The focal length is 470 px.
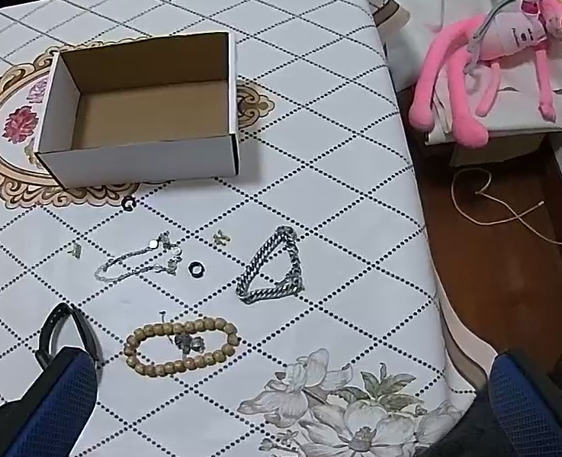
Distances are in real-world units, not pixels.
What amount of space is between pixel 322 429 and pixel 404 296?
13.4 centimetres

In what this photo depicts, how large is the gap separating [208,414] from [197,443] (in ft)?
0.086

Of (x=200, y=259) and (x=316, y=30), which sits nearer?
(x=200, y=259)

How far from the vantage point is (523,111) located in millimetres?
775

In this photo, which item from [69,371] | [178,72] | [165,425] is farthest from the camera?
[178,72]

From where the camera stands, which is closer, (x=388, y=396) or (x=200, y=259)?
(x=388, y=396)

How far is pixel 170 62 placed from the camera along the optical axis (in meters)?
0.441

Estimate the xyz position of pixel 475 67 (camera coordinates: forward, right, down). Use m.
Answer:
(0.811, 0.372, -0.308)

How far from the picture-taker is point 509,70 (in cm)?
81.2

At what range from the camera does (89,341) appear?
14.62 inches

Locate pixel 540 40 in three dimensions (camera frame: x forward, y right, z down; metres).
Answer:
(0.745, 0.492, -0.357)

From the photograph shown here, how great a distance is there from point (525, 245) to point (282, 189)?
2.223 ft

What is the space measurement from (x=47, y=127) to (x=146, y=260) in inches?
6.04

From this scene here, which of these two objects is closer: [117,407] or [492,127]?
[117,407]

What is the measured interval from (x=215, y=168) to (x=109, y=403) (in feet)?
0.746

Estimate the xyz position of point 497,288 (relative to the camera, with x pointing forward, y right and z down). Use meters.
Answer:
(0.850, 0.424, 0.120)

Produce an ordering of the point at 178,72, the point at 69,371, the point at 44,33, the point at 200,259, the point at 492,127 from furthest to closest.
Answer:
1. the point at 492,127
2. the point at 44,33
3. the point at 178,72
4. the point at 200,259
5. the point at 69,371

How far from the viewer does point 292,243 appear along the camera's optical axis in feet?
1.350

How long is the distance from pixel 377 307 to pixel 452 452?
14.1cm

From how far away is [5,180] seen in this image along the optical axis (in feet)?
1.410

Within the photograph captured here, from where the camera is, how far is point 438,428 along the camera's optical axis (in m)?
0.359

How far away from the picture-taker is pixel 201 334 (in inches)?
15.12

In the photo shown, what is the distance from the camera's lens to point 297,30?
0.508 metres
